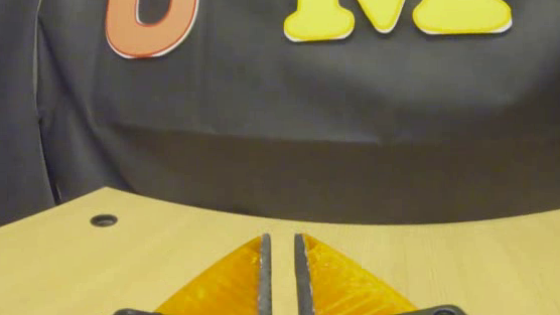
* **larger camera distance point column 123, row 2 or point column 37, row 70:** point column 37, row 70
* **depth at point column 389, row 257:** 431 millimeters
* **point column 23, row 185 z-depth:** 772 millimeters
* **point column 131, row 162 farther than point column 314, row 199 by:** 152 millimeters
